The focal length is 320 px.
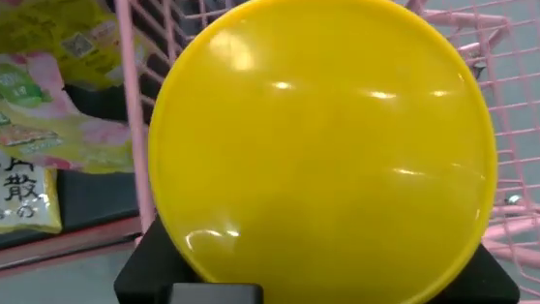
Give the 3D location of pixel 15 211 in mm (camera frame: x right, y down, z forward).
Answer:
(-321, 75, 398)

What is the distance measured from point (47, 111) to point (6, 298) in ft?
3.60

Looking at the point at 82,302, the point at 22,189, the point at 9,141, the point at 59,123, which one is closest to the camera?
the point at 59,123

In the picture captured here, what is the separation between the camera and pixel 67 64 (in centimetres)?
34.1

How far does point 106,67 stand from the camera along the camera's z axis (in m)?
0.37

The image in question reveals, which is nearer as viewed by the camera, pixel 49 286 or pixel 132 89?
pixel 132 89

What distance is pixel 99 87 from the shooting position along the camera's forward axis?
40.0cm

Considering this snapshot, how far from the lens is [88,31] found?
30.3cm

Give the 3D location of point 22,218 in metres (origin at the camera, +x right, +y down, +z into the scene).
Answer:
(-0.314, 0.084, 0.400)

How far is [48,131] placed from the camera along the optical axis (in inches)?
10.29

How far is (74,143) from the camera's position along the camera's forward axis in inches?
11.71

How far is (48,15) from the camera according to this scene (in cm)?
27.1

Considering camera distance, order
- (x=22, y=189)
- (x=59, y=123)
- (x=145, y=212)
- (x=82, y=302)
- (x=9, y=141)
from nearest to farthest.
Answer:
(x=145, y=212) < (x=59, y=123) < (x=9, y=141) < (x=22, y=189) < (x=82, y=302)

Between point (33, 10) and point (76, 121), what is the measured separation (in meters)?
0.11

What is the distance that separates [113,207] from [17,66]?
9.22 inches

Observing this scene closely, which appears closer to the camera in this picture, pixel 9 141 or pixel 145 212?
pixel 145 212

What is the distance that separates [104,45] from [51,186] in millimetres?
198

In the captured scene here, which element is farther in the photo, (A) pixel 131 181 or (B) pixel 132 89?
(A) pixel 131 181

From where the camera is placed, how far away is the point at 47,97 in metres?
0.22

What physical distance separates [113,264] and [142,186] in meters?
0.92

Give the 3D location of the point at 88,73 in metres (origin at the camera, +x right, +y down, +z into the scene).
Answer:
(-0.212, -0.092, 0.367)

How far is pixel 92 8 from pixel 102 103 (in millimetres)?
157

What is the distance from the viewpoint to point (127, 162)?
358 millimetres
